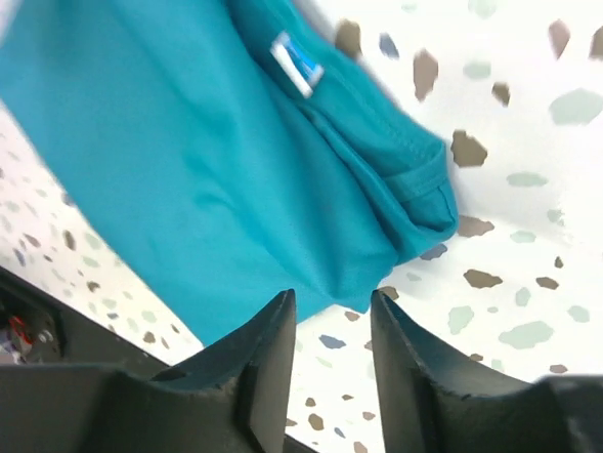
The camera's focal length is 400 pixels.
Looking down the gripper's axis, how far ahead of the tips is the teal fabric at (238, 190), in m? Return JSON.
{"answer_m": 0.073}

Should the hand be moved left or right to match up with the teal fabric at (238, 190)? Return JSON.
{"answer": "left"}

